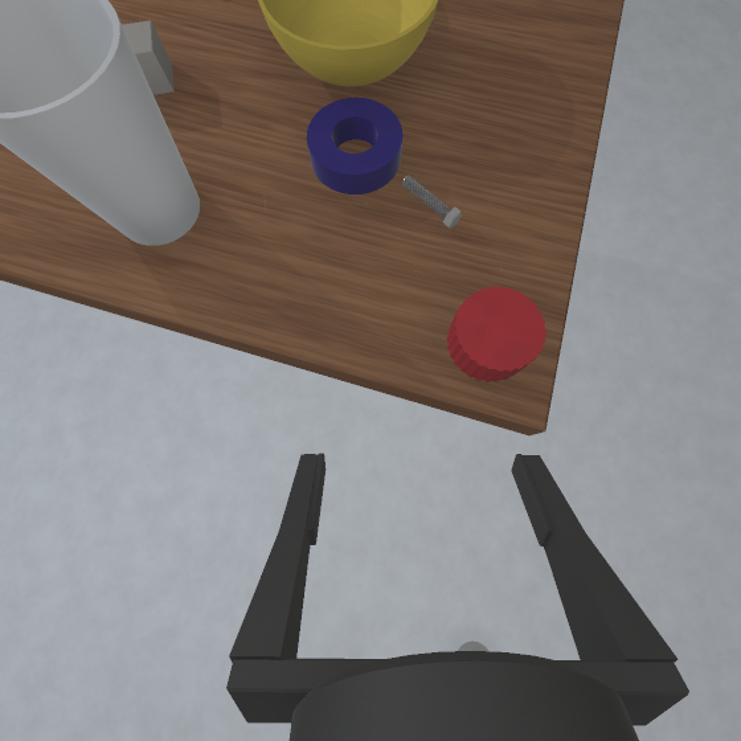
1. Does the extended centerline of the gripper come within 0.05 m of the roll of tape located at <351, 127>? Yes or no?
No.
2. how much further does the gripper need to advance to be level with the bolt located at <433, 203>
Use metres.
0.182
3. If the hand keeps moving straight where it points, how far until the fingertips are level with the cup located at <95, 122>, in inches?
4.2
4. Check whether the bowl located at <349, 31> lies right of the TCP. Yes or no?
No.
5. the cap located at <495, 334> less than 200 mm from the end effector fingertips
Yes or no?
Yes.
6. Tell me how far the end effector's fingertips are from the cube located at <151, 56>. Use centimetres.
34.1
